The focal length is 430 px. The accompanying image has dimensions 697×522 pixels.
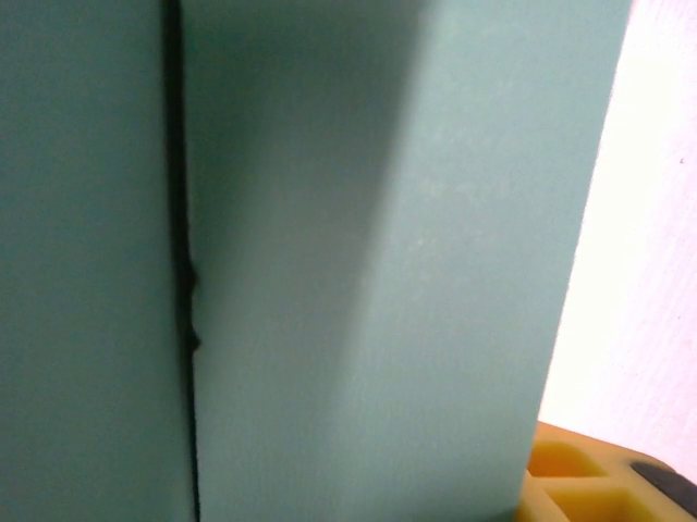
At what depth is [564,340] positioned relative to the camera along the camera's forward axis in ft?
0.533

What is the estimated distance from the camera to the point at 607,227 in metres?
0.153

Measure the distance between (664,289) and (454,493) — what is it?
0.487 ft

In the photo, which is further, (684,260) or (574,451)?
(684,260)

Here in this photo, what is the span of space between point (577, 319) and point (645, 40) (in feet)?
0.319

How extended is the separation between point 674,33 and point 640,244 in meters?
0.070

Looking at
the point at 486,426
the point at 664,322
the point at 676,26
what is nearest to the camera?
the point at 486,426

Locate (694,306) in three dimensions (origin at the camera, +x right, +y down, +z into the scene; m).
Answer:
(0.134, 0.017, 0.161)

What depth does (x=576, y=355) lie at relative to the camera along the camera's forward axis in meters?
0.164

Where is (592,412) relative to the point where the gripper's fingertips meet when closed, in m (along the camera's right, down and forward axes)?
(0.098, 0.027, 0.078)

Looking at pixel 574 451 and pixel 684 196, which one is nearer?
pixel 574 451

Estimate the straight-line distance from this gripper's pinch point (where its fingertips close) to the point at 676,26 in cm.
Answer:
16.0

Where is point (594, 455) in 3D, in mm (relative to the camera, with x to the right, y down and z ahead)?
(39, 30, 66)

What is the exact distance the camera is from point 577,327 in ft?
0.530

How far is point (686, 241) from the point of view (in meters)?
0.155

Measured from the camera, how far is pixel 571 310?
160mm

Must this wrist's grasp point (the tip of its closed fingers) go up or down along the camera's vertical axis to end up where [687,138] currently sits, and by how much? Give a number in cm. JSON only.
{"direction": "up", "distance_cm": 7.7}

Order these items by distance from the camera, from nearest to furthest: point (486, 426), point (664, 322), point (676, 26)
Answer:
1. point (486, 426)
2. point (676, 26)
3. point (664, 322)

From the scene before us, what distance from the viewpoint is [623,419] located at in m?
0.172

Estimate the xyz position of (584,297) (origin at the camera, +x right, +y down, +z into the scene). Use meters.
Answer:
(0.090, 0.014, 0.159)

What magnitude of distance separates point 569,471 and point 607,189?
0.115m

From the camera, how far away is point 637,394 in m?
0.170

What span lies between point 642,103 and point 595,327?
81 millimetres

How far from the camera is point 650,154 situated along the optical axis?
147 mm

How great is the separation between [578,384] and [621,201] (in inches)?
2.84

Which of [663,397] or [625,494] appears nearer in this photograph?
[625,494]

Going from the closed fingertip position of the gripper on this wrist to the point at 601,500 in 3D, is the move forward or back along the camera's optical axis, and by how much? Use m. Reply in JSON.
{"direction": "back", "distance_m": 0.035}
